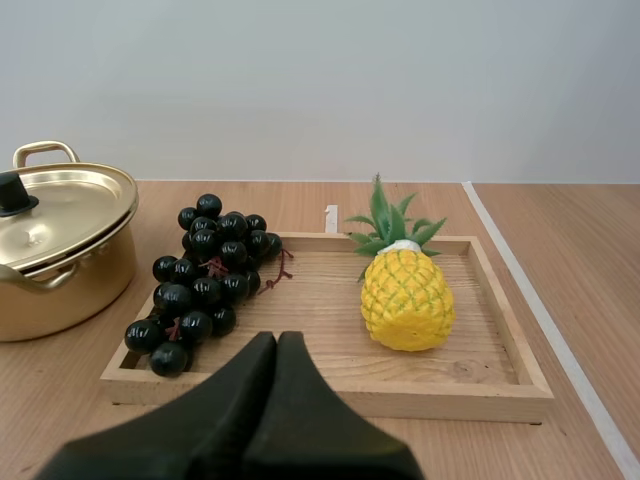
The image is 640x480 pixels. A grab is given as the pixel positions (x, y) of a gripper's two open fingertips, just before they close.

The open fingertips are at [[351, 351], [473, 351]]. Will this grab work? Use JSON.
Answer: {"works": false, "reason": "slips"}

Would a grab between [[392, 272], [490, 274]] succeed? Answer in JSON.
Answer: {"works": false, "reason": "finger_hits_object"}

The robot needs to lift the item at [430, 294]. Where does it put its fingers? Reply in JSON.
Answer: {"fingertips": [[345, 294], [470, 316]]}

